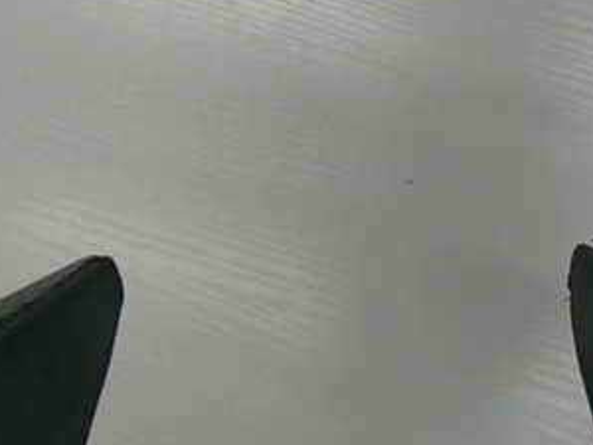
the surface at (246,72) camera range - 31.2 centimetres
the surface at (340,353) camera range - 31.8 centimetres
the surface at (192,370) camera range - 34.0 centimetres
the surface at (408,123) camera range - 29.6 centimetres
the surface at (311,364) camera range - 32.3 centimetres
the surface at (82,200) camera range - 34.4 centimetres
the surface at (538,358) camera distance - 29.5 centimetres
